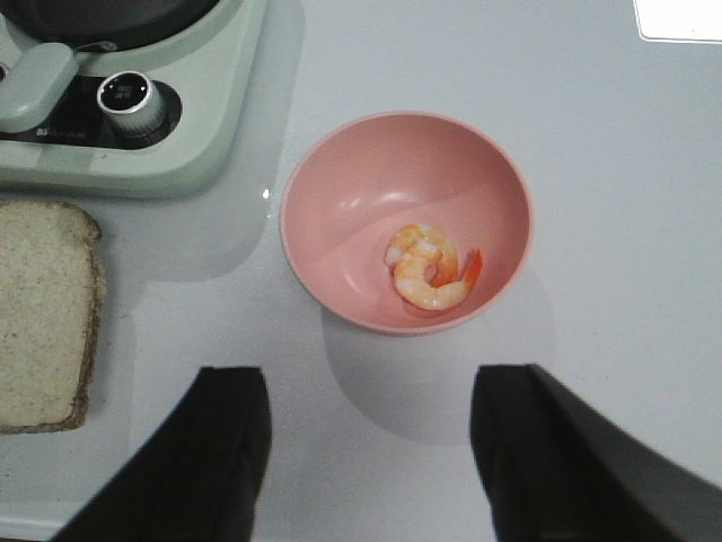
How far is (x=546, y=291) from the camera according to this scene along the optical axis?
1.116ft

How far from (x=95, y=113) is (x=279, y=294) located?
0.154 metres

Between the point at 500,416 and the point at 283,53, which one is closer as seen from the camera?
the point at 500,416

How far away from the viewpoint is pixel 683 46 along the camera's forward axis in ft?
1.361

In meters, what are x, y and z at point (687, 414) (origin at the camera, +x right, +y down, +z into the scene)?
(0.180, 0.086, 0.306)

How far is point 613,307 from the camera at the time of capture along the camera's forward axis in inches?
13.13

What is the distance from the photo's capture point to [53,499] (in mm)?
306

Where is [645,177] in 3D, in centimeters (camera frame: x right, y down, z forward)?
(19.0, -5.3, 37.0)

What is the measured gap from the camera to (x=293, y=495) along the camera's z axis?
0.982 feet

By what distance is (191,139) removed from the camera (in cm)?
32.7

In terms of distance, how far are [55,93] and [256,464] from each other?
0.912ft

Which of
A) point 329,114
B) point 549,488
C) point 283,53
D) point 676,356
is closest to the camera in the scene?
point 549,488

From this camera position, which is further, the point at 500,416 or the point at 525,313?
the point at 525,313

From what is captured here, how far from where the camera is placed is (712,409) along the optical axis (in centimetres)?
30.6

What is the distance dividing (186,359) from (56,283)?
8.5cm

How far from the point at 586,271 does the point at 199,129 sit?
0.819ft

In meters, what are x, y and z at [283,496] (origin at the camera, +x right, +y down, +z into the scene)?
(-0.040, 0.127, 0.299)

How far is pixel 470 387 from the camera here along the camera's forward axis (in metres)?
0.319

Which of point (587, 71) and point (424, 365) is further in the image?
point (587, 71)

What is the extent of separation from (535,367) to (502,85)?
343mm

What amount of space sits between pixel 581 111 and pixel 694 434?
8.67 inches

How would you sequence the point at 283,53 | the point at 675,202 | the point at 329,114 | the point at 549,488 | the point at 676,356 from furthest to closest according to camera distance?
the point at 283,53, the point at 329,114, the point at 675,202, the point at 676,356, the point at 549,488

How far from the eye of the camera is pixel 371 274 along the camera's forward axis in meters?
0.341
